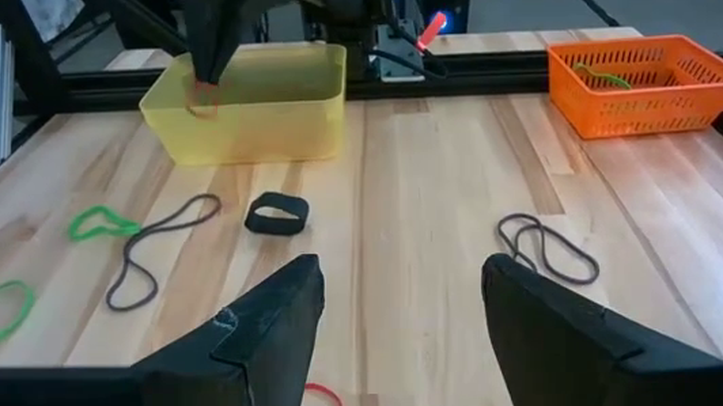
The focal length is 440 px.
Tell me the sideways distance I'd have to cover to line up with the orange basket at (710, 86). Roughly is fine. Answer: right: 29 centimeters
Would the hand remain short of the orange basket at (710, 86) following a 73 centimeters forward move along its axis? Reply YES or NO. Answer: NO
